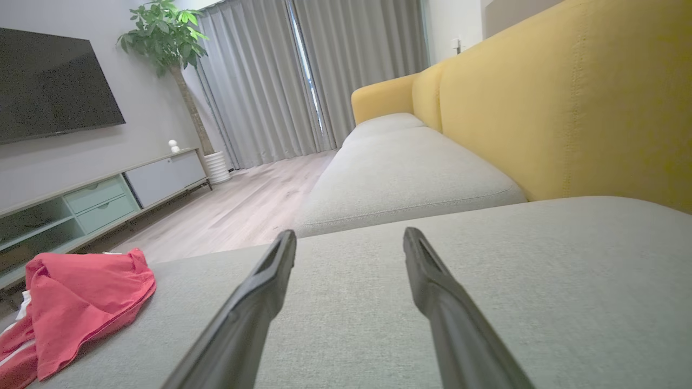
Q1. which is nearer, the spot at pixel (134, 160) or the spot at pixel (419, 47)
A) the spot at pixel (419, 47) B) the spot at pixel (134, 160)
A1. B

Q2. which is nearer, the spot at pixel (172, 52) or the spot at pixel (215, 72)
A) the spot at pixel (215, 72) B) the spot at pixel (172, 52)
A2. B

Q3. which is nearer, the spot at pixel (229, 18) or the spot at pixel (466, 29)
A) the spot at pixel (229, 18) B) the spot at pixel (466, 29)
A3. B

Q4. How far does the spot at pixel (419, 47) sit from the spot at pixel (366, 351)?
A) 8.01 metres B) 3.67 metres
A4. B

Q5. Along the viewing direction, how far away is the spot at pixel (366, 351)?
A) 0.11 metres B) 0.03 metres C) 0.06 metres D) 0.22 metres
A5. D

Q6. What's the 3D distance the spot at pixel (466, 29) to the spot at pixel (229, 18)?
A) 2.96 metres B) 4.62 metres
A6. A

